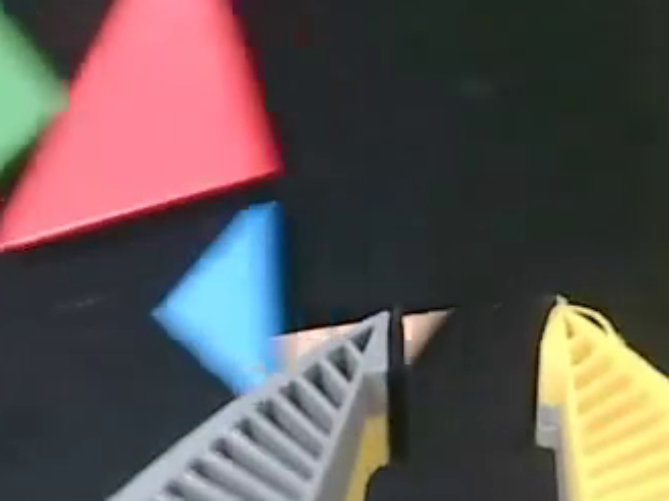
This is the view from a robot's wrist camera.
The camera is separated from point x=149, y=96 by 22.7 centimetres.
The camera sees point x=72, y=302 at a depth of 23.3 centimetres.
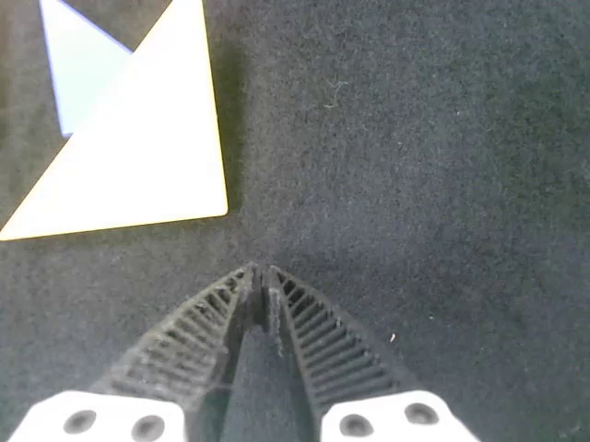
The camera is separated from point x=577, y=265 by 15.2 centimetres.
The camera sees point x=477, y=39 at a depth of 15.5 centimetres.
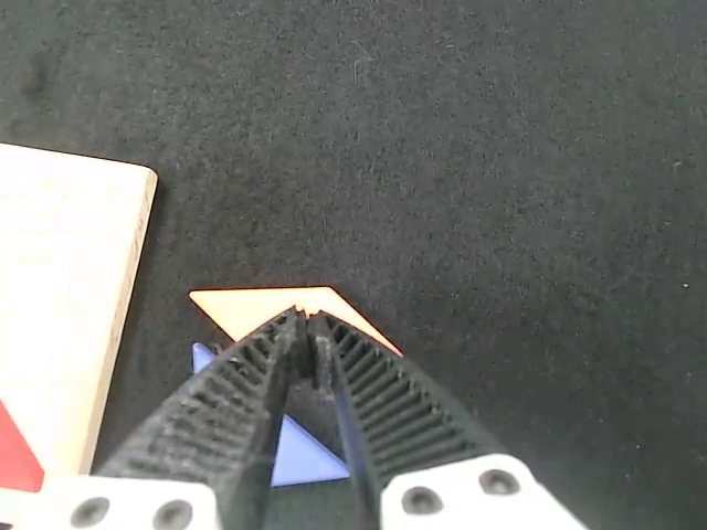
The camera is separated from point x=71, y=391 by 16.9 centimetres.
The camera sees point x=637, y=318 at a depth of 18.1 centimetres.
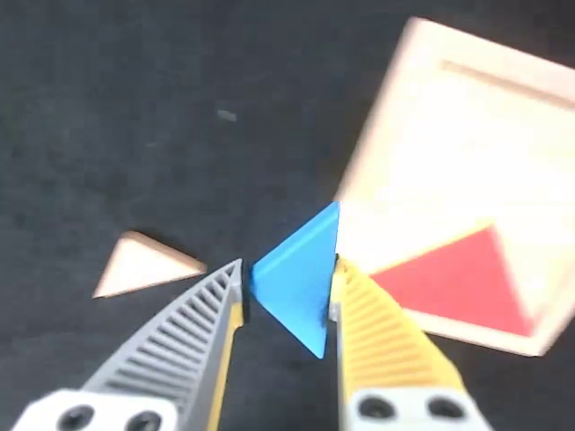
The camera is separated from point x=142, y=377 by 8.3 centimetres.
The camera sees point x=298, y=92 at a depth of 15.3 centimetres.
